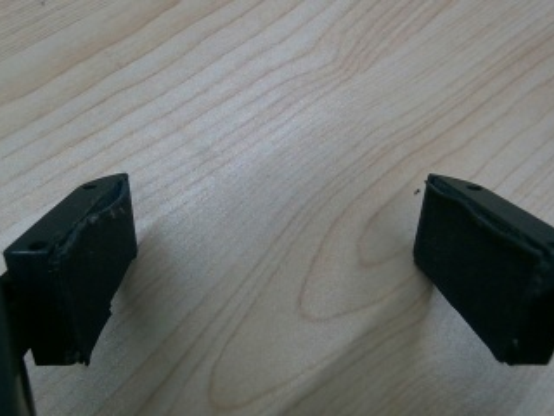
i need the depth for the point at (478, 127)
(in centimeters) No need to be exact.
approx. 12 cm

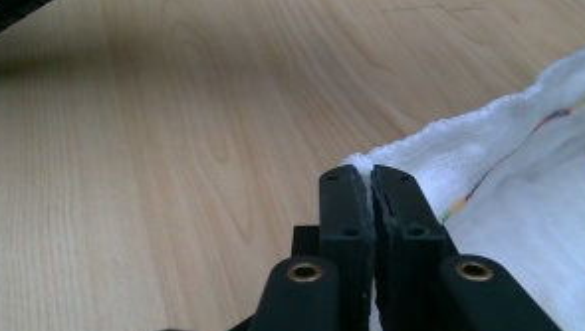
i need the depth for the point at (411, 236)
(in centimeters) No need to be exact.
approx. 7 cm

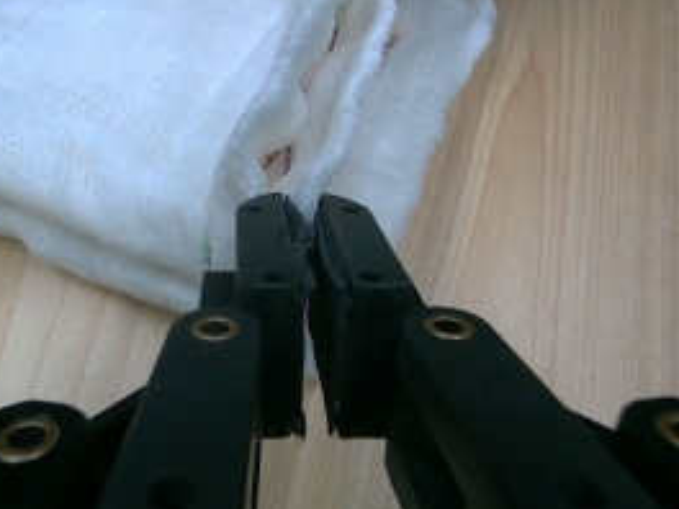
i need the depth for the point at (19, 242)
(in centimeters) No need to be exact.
approx. 14 cm

